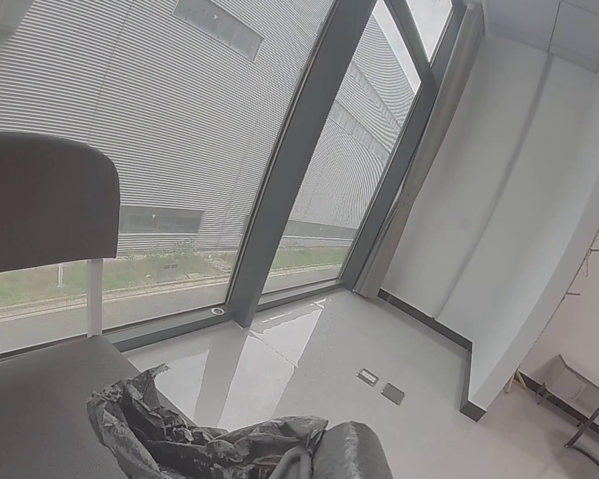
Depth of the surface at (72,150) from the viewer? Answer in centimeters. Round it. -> 41 cm.
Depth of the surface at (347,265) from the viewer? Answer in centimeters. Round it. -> 281 cm.
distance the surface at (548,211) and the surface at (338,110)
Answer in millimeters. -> 2030 mm.
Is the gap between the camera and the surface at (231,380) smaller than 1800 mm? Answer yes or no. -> Yes.
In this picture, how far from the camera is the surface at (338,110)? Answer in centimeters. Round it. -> 167 cm.
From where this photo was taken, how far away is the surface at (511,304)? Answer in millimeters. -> 1797 mm.
